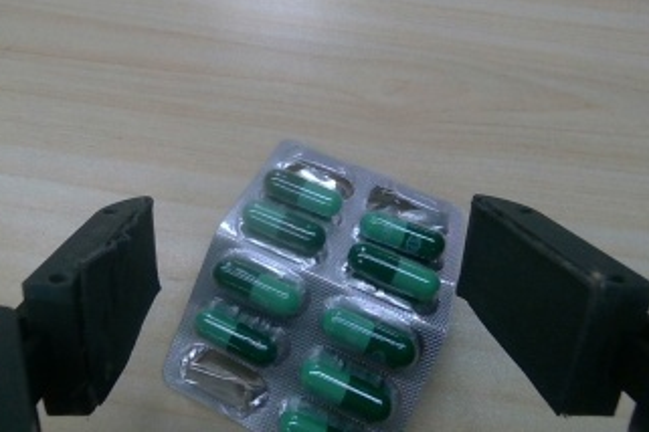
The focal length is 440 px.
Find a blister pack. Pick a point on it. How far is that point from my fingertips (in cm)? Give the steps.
Where the fingertips would meet: pixel (302, 223), depth ≈ 11.2 cm
Blister pack: pixel (306, 346), depth ≈ 9.9 cm
Forward = object depth - fingertip depth = 9.9 - 11.2 = -1.3 cm
Right of the fingertips ≈ 0.0 cm
Down from the fingertips ≈ 2.7 cm
Straight-line distance = √(forward² + right² + down²) = √((-1.3)² + 0.0² + 2.7²) = 3.0 cm
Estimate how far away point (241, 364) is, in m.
0.10
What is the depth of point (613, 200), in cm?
12.9
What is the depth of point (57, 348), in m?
0.07
